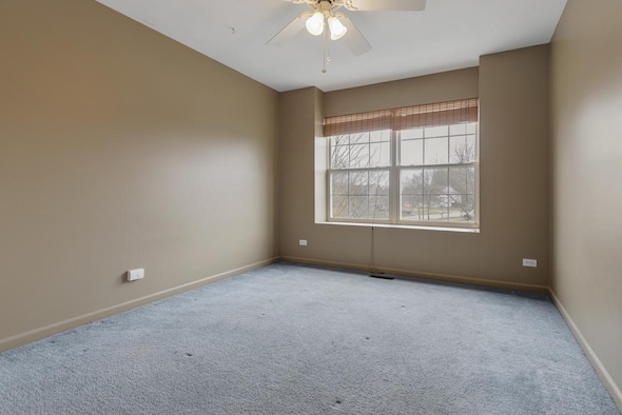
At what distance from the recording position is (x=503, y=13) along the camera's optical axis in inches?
107

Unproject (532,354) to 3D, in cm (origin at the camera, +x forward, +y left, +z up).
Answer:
(208, -148, -98)

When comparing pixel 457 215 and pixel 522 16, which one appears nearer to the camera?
pixel 522 16

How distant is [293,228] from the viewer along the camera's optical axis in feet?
15.9

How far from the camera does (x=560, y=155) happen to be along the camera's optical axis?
280 cm

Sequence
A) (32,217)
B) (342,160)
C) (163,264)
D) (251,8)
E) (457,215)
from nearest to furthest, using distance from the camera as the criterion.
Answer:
(32,217) → (251,8) → (163,264) → (457,215) → (342,160)

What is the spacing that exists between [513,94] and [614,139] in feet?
6.81

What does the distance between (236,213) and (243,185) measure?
0.39m

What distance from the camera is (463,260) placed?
3.74 m

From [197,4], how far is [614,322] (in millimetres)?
3627

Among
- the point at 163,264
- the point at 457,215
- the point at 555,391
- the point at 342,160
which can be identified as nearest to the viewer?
the point at 555,391

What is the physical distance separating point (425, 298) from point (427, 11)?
2.71 m

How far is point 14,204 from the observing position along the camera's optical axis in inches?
85.1

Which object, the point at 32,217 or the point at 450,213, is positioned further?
the point at 450,213

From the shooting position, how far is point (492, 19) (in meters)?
2.83

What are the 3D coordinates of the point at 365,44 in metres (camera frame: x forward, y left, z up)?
(2.69, -0.47, 1.42)

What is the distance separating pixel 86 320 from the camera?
2.58m

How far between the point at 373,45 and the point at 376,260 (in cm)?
266

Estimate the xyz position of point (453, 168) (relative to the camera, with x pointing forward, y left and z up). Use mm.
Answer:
(4059, -1868, 518)

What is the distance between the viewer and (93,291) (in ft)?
8.61

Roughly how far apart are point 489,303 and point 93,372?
128 inches

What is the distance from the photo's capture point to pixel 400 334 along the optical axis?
2.38 meters
